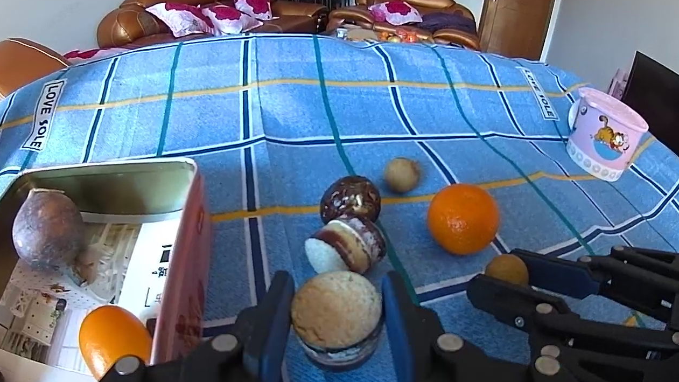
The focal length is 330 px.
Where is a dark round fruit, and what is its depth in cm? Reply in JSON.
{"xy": [351, 194], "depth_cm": 18.3}
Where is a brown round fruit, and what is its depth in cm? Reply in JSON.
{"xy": [506, 267], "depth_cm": 15.1}
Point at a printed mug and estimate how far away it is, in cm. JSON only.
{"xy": [608, 129], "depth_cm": 26.8}
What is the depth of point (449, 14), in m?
2.94
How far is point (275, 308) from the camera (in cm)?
9.6
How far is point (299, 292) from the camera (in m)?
0.12
